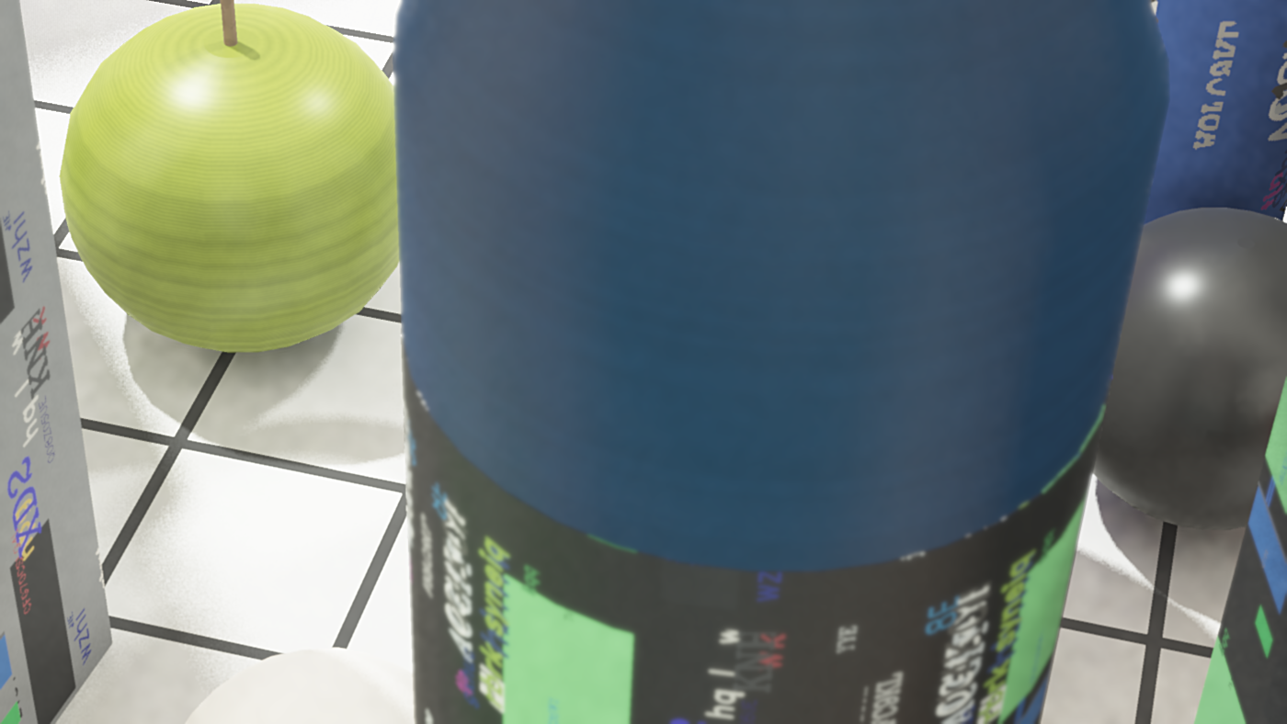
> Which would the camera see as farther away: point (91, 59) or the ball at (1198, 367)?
point (91, 59)
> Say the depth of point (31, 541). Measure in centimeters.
40.3 cm
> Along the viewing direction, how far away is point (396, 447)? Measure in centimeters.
48.1 cm
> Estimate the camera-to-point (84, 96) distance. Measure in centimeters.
47.6 cm
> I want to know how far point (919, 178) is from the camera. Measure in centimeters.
22.8 cm
